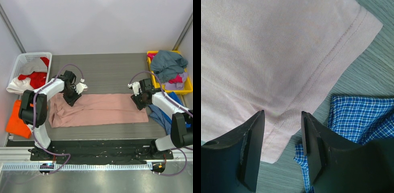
From the camera's viewpoint, the closer of the surface at <354, 124> and the pink t-shirt at <237, 52> is the pink t-shirt at <237, 52>.
Measured in 3D, the distance from the pink t-shirt at <237, 52> to the surface at <347, 126> is 6.0 in.
Relative to the camera, the surface at <294, 162> sits at a depth of 9.4 in.
The camera depth at the surface at <361, 99> is 7.6 in.
distance from the surface at <361, 99> to the surface at <209, 170> is roughly 7.0 in
Looking at the surface at <209, 170> and the surface at <367, 135>, the camera sits closer to the surface at <209, 170>.
The camera is separated from the surface at <347, 126> by 7.9 in.
The camera depth at the surface at <232, 94> is 6.4 in.
